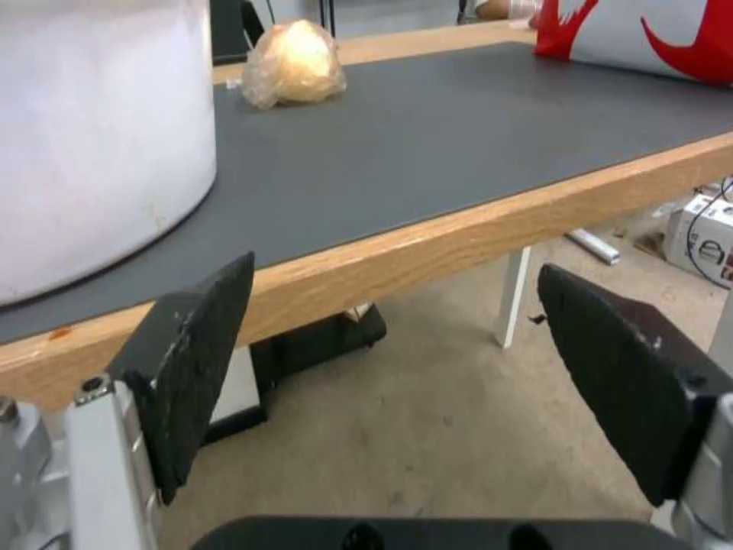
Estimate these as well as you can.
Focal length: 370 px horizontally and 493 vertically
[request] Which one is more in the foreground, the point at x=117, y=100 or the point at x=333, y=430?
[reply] point at x=117, y=100
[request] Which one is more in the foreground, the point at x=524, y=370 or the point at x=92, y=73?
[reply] point at x=92, y=73
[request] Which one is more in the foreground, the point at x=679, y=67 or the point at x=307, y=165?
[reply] point at x=307, y=165
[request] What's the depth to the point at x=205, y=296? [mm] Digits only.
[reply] 101
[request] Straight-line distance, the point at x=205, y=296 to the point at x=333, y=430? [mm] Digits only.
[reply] 1020
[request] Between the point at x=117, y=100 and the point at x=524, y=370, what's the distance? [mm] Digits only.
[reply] 1226
